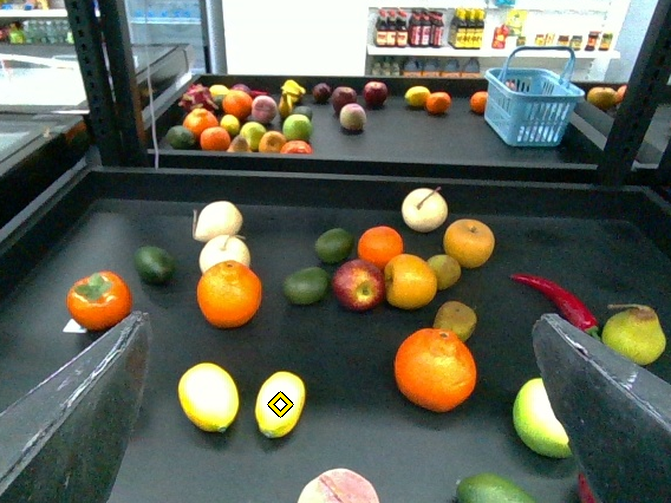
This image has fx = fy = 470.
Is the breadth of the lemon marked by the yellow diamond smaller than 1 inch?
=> No
